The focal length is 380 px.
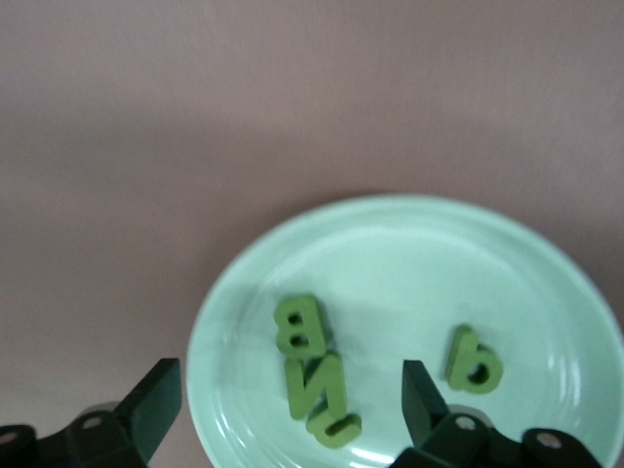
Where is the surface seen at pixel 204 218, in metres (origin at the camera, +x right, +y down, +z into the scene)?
(-0.056, -0.010, 0.191)

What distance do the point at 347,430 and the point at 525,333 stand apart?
101 mm

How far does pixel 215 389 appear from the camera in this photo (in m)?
0.19

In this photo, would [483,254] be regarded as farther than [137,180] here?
No

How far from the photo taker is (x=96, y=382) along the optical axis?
227 mm

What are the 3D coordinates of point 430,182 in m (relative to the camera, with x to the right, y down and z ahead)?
(0.052, -0.025, 0.172)

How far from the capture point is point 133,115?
18.3 centimetres

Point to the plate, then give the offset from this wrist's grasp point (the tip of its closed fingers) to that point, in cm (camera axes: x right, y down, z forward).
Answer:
(409, 274), offset (5.5, -4.5, 1.4)

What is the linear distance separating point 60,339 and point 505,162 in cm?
25.9

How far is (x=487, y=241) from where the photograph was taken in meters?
0.16

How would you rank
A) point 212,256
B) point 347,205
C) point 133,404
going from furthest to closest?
1. point 212,256
2. point 347,205
3. point 133,404

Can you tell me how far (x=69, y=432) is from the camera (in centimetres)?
10.1

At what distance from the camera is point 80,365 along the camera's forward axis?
22.5 cm

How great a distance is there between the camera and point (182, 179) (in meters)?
0.19

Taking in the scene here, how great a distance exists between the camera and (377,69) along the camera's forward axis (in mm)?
163

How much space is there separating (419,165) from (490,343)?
9.3 cm

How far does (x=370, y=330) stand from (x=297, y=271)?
0.05 meters

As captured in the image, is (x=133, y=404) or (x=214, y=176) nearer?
(x=133, y=404)
